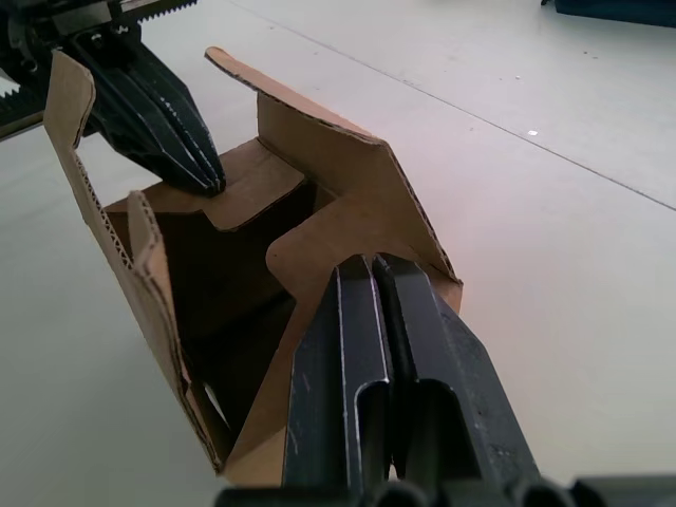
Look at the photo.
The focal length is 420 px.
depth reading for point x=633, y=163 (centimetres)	24
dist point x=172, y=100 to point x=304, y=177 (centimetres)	5
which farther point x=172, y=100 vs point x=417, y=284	point x=172, y=100
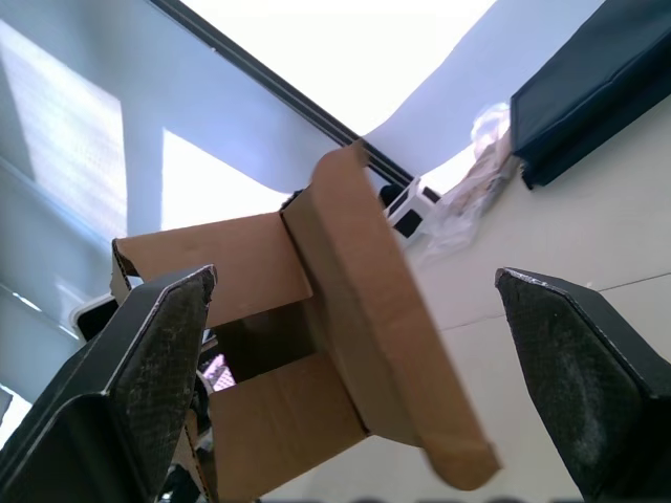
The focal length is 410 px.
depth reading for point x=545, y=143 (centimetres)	42
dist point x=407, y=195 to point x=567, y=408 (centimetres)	67
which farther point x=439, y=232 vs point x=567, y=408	point x=439, y=232
